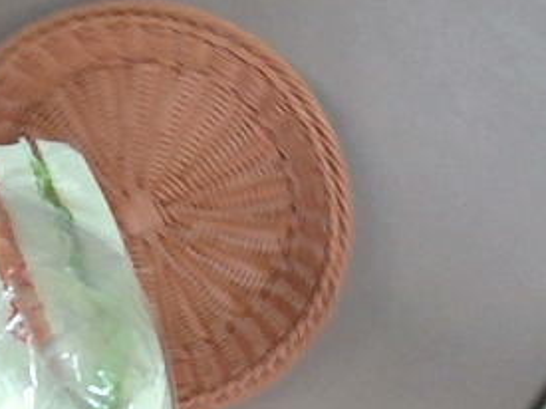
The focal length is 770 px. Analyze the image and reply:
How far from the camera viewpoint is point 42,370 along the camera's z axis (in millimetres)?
160

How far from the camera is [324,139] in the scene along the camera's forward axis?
1.679 ft

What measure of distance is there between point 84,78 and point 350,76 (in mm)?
187

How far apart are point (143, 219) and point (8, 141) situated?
113mm

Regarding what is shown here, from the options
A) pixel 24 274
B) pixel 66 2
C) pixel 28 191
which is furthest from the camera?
pixel 66 2

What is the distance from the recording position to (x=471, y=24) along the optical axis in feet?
1.808

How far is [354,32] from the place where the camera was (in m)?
0.548

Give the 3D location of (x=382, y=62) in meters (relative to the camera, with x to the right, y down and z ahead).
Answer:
(0.074, -0.098, 0.554)

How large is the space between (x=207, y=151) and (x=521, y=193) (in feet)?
0.743

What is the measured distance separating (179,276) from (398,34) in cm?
23.0

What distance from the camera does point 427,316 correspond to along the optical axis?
0.597 meters

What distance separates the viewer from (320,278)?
532 mm

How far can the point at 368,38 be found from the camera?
0.550 meters

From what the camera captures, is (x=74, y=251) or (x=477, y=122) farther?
(x=477, y=122)

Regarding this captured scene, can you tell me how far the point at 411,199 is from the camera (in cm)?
57.6

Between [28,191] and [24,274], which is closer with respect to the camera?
[24,274]

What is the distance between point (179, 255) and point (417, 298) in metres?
0.182

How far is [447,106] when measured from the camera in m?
0.562

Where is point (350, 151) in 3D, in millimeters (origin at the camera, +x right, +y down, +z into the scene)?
(54, -37, 567)

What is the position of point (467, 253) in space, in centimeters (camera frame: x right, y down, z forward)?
(14.0, 3.6, 58.7)

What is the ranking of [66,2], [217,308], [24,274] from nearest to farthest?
[24,274] < [66,2] < [217,308]

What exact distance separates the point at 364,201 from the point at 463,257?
0.085 m
